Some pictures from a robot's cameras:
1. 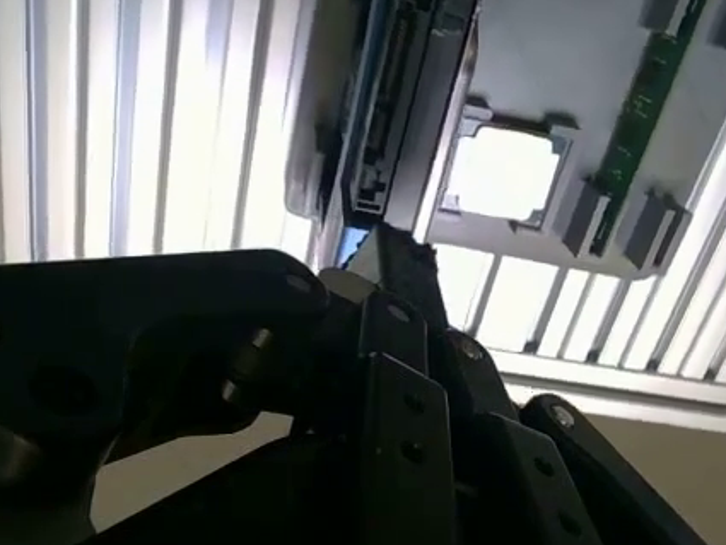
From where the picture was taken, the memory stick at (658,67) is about 30.7cm away.
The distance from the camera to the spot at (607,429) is 43.7cm.
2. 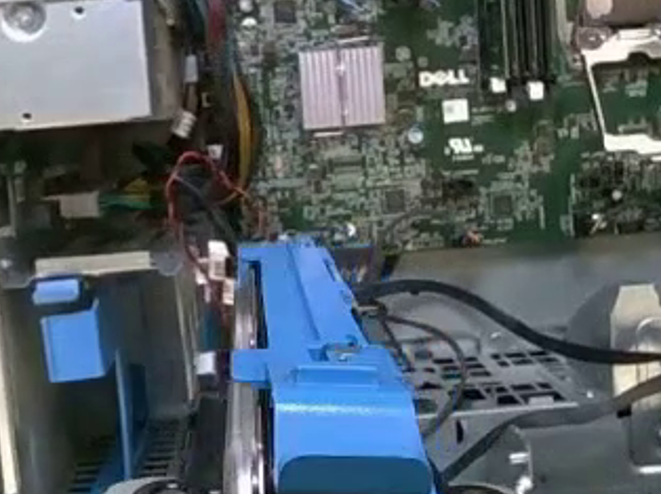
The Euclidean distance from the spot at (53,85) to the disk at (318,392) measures 22.3cm.
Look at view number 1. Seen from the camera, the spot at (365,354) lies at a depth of 10.4cm.
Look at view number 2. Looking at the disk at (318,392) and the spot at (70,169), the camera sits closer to the disk at (318,392).
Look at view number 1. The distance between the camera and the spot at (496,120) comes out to 32.5cm.
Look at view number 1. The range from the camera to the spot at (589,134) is 33.0cm.
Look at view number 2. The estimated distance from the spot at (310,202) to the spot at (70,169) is 14.4cm.
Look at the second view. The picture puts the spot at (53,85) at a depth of 29.5cm.
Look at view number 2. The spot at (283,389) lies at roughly 11.2cm from the camera.
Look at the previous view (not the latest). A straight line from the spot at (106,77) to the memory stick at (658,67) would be 25.4cm long.
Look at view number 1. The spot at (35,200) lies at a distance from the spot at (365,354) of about 29.9cm.
